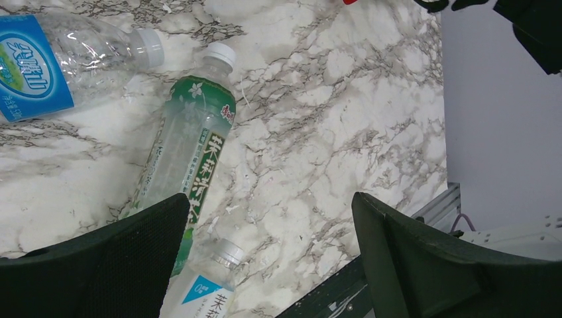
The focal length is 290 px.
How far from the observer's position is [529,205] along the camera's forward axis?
66.8cm

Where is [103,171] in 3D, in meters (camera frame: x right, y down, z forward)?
(-0.163, 0.008, 0.258)

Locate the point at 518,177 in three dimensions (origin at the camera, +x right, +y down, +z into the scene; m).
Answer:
(0.553, 0.036, 0.668)

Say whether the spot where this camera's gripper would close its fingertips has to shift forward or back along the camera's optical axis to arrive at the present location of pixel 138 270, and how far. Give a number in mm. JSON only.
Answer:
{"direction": "back", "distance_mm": 50}

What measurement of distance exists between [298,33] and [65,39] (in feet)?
0.921

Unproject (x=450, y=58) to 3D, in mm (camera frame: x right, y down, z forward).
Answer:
(411, -256, 699)

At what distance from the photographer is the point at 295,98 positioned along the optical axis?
39.9 centimetres

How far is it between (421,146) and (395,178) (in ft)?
0.415

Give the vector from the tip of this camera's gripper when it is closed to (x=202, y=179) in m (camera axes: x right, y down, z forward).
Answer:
(-0.065, -0.003, 0.108)

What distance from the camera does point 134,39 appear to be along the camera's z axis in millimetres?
229

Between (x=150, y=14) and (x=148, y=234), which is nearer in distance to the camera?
(x=148, y=234)

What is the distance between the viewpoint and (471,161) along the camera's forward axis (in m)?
0.734

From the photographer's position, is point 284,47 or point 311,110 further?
point 311,110

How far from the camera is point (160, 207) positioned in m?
0.119

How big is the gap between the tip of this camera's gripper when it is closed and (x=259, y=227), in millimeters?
235

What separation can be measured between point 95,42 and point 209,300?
0.233 m

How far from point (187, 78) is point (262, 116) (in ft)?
0.411

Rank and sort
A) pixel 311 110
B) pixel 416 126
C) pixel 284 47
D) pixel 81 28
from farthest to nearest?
1. pixel 416 126
2. pixel 311 110
3. pixel 284 47
4. pixel 81 28

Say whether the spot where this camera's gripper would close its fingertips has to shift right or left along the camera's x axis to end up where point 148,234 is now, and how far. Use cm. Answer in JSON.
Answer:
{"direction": "left", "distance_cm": 4.3}

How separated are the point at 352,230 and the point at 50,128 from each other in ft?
1.433

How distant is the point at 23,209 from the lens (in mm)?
225

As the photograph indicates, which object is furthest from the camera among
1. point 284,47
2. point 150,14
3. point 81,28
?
point 284,47

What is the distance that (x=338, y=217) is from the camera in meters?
0.474

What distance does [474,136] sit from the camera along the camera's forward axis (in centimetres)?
71.1

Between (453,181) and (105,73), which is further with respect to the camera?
(453,181)

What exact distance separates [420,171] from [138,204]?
0.598 meters

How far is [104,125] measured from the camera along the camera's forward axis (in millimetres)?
256
